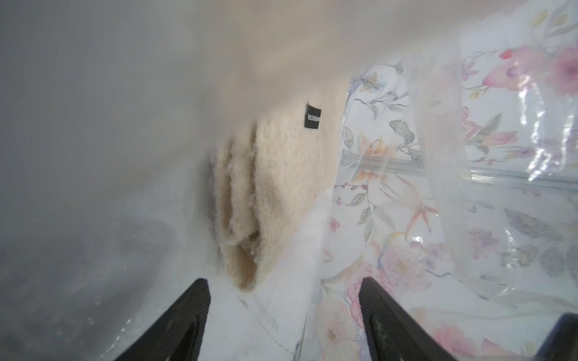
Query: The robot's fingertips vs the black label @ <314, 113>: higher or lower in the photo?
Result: The robot's fingertips are lower in the photo.
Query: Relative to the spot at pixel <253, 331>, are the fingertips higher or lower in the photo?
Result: The fingertips are higher in the photo.
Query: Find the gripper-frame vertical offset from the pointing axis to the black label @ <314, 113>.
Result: Shift 5.0 centimeters up.
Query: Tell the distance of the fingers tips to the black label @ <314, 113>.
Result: Estimated at 15.2 centimeters.
